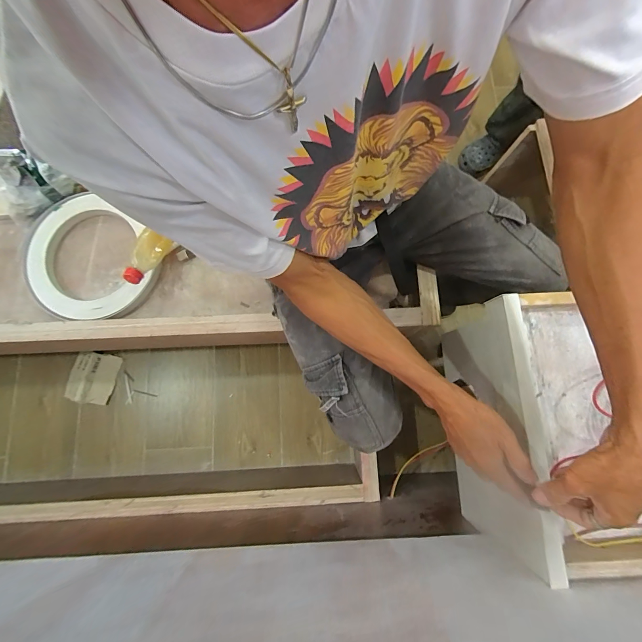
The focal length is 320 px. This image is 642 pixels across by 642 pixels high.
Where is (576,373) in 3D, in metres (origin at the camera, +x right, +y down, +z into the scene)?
(0.364, 0.074, 0.452)

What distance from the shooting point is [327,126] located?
0.743 ft

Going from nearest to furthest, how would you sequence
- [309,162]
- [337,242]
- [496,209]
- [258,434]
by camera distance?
[309,162], [337,242], [496,209], [258,434]

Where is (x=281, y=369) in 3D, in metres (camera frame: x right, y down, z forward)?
(-0.118, 0.148, 0.959)

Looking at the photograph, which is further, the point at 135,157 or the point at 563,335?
the point at 563,335

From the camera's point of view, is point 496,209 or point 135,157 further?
point 496,209

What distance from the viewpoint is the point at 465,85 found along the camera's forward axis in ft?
0.785

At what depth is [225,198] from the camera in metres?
0.242

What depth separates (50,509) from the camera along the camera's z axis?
0.686 metres

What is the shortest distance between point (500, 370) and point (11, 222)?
1030 mm

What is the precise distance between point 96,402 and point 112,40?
3.345 feet

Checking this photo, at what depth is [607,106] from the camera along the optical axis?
21.8cm

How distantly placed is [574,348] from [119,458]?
1119 millimetres

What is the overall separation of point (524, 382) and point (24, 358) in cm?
135.4

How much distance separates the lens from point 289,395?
947 millimetres

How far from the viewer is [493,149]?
3.404 ft

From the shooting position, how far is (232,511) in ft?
2.311

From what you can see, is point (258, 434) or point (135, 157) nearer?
point (135, 157)

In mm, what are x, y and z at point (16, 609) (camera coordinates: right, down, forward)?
(-379, 359, 395)

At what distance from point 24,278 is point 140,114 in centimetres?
70.9

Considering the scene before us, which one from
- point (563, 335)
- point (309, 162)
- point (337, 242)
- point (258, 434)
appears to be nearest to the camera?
point (309, 162)

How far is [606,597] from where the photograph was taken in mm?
360

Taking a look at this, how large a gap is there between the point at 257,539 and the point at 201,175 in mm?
589
